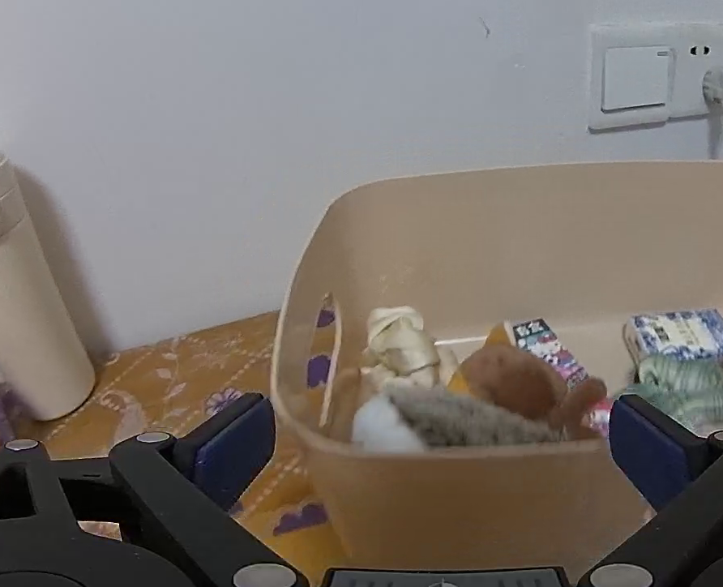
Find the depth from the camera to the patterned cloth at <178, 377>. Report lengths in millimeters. about 401mm
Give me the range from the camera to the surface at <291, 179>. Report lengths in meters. about 0.411m
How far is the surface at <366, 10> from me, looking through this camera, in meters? about 0.362m
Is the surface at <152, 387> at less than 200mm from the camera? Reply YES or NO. NO
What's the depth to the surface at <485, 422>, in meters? about 0.202m
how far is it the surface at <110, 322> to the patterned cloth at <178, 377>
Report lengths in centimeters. about 7.5cm
